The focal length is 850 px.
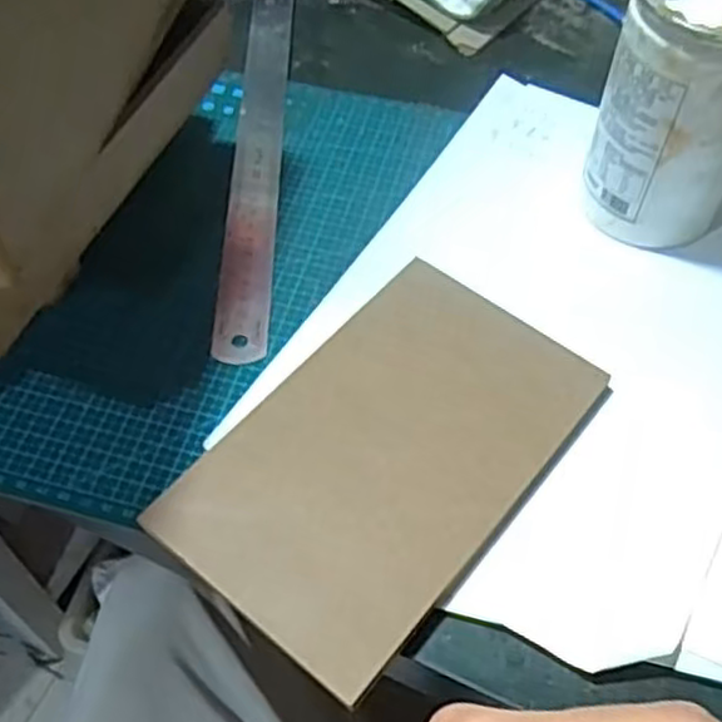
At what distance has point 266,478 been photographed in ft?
1.17

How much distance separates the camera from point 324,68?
545 mm

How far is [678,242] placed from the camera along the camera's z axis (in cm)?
45.1

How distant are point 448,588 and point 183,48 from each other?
0.842ft

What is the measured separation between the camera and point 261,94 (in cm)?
52.0

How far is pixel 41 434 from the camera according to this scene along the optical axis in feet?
1.26

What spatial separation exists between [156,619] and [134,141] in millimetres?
335

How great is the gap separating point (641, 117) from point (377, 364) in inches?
6.62

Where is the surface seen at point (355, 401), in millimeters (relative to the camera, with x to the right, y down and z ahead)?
(-3, 18, 381)

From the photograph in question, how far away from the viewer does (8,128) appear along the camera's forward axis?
276 millimetres

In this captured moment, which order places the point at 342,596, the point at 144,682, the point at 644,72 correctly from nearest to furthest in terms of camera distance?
1. the point at 342,596
2. the point at 644,72
3. the point at 144,682

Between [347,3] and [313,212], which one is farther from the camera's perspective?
[347,3]

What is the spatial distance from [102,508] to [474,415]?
0.17m

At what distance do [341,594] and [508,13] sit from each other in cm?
41.6

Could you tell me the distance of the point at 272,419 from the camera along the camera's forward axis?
14.77 inches

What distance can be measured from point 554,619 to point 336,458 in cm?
10.9

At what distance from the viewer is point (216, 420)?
1.277ft

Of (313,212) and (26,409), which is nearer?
(26,409)

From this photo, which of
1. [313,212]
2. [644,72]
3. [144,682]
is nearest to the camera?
[644,72]

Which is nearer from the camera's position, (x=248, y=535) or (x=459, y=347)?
(x=248, y=535)

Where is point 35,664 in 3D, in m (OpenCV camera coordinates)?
(-0.400, 0.373, 1.060)

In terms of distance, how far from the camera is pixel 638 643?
1.078ft

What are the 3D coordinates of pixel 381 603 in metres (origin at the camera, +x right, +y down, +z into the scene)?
(0.008, 0.093, 0.329)
